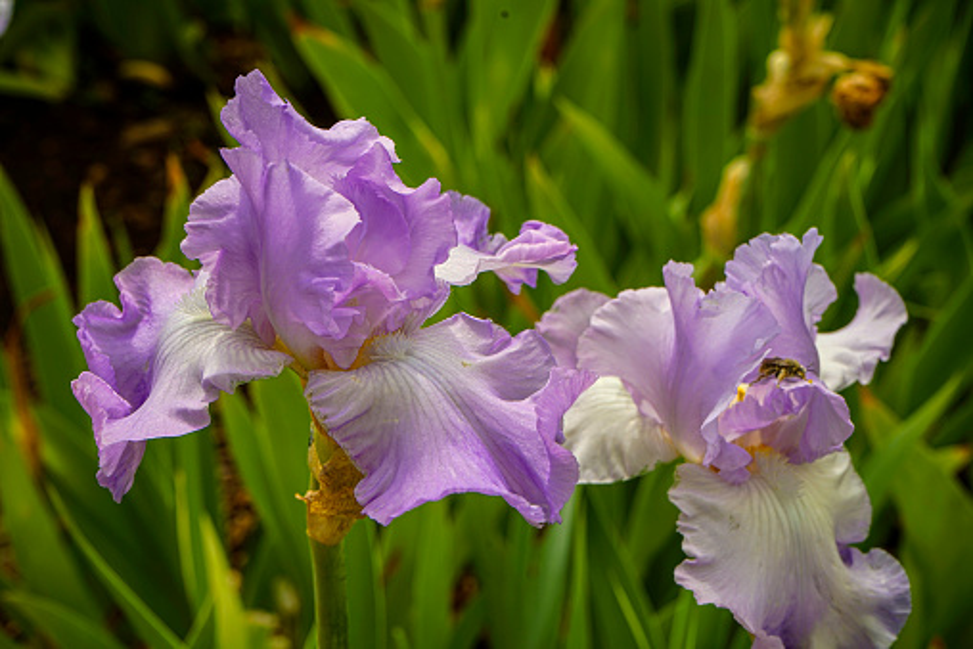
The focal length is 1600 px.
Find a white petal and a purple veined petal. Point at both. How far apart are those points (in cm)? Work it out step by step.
White petal: pixel (862, 335), depth ≈ 50.2 cm
Purple veined petal: pixel (451, 420), depth ≈ 39.6 cm
Difference in the image plane ≈ 12.8 cm
Depth difference = 50.2 − 39.6 = 10.6 cm
Straight-line distance = √(difference in the image plane² + depth difference²) = √(12.8² + 10.6²) = 16.6 cm
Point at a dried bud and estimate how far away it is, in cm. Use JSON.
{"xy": [860, 92], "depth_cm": 67.3}
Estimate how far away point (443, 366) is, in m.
0.409
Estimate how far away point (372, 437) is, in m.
0.394
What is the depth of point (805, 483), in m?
0.466
